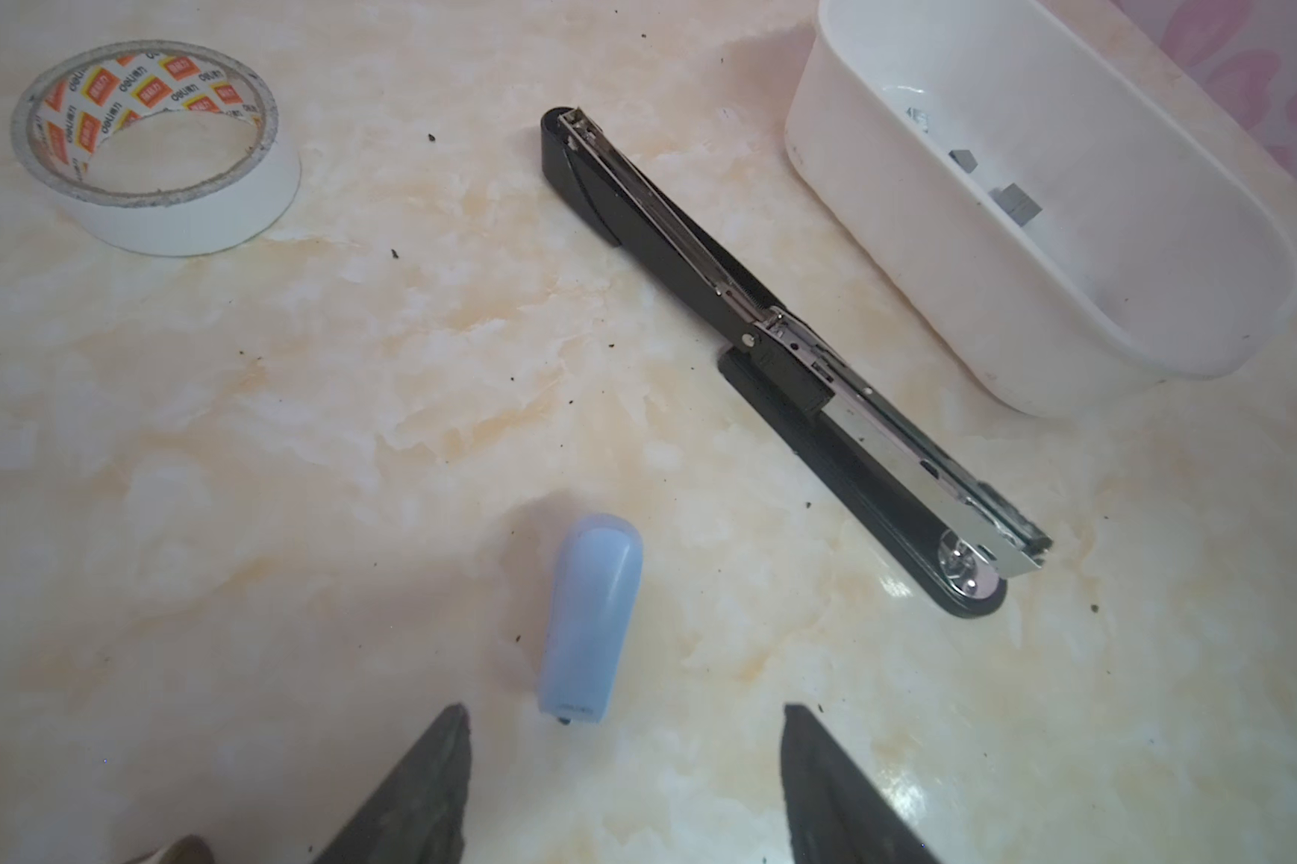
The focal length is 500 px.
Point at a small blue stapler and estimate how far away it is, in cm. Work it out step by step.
Position in the image: (590, 621)
Endpoints: (549, 609), (627, 629)
Apparent span = √((627 - 549)² + (629 - 609)²) = 81 px
Real span ≈ 2.5 cm
Depth = focal length · real span / apparent span = 500 · 2.5 / 81 = 15.4 cm
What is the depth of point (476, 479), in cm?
19.7
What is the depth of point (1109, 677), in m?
0.214
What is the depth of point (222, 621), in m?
0.165
